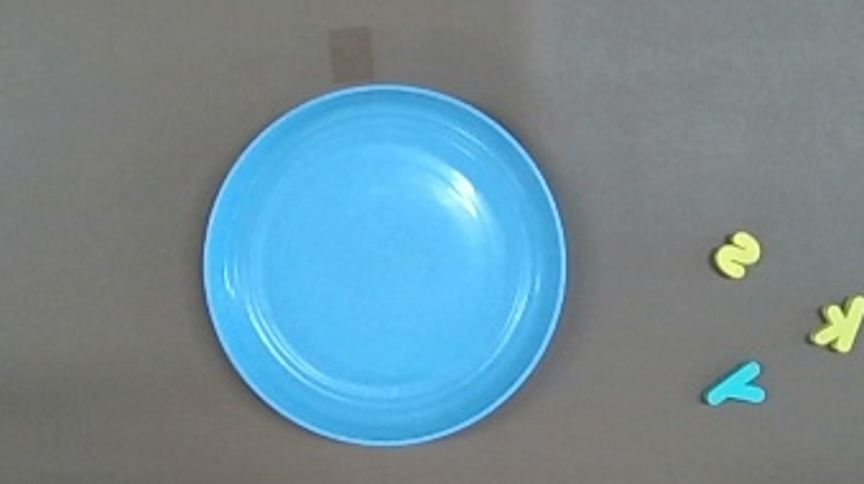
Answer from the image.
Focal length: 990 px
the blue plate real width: 19.9 cm
